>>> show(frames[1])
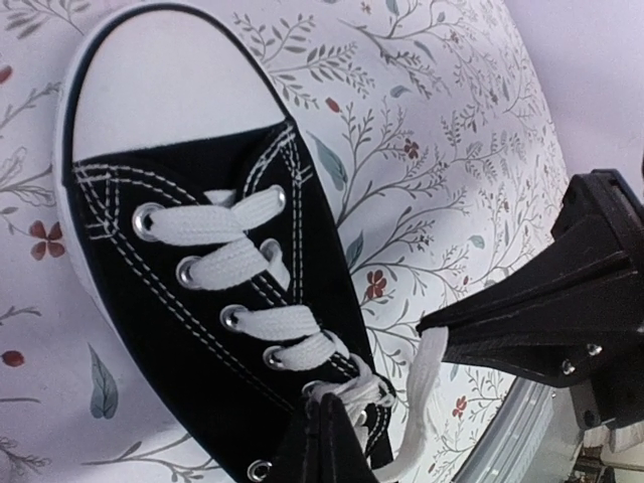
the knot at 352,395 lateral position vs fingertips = 0.9 cm right.
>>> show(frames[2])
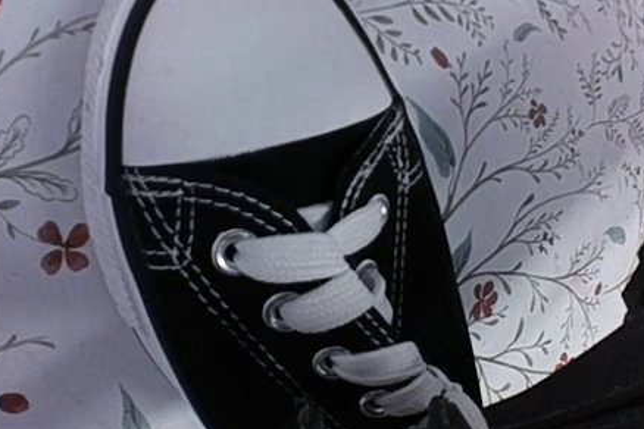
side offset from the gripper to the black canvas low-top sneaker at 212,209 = 3.0 cm left.
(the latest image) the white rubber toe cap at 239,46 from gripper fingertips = 8.1 cm.
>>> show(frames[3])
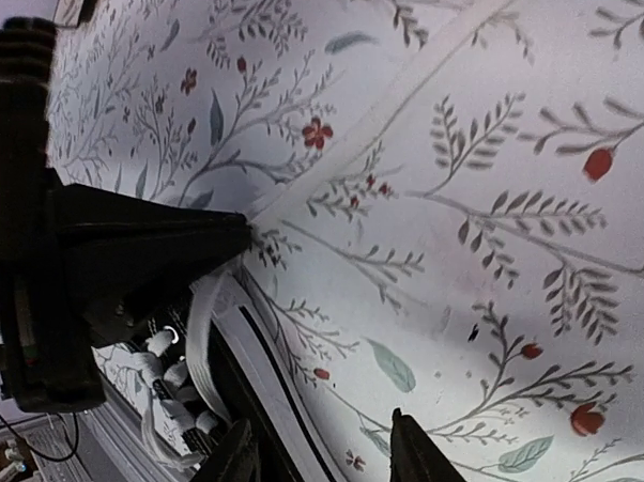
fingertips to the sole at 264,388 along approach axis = 5.0 cm.
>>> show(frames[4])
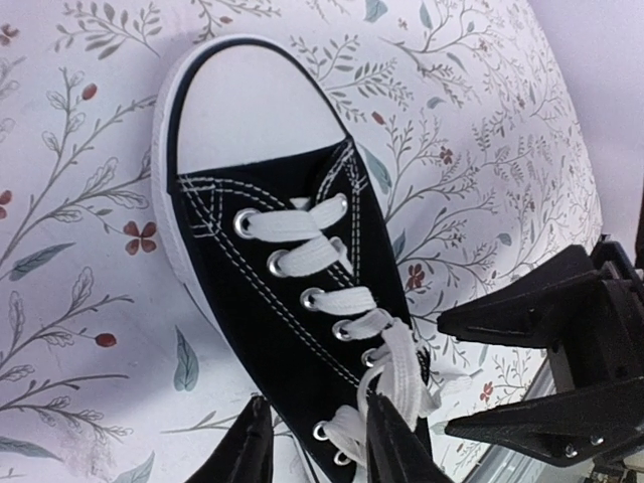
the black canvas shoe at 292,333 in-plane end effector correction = 0.9 cm left; 0.7 cm up.
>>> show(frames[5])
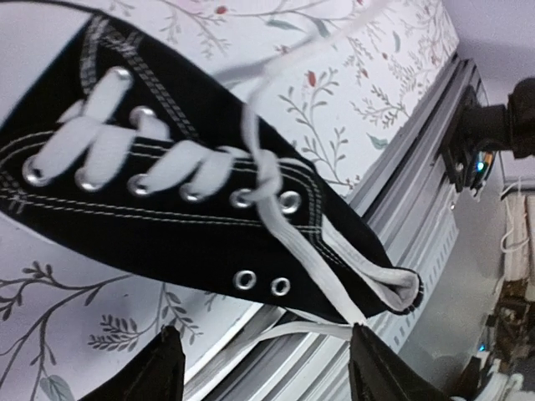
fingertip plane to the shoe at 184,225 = 1.5 cm.
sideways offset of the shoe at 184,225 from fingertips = 2.7 cm left.
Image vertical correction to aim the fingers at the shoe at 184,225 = Up.
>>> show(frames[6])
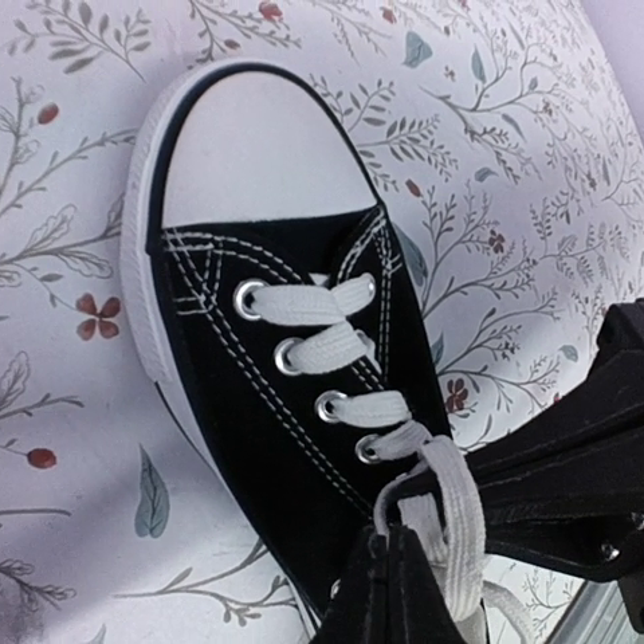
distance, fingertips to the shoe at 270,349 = 5.3 cm.
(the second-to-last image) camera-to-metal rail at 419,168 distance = 24.2 cm.
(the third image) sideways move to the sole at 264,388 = 2.5 cm left.
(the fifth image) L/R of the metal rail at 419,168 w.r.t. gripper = Right.
